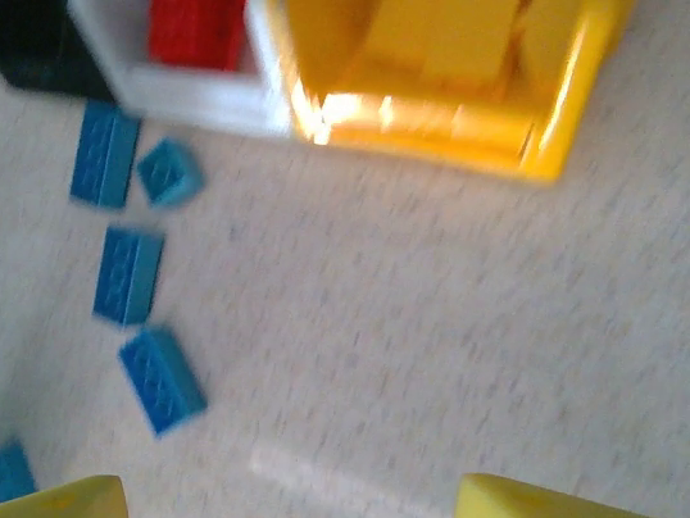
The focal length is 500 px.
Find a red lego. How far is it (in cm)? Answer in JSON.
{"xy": [193, 32], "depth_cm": 25.8}
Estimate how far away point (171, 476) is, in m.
0.343
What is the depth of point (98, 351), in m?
0.371
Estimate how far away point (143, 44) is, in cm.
28.3
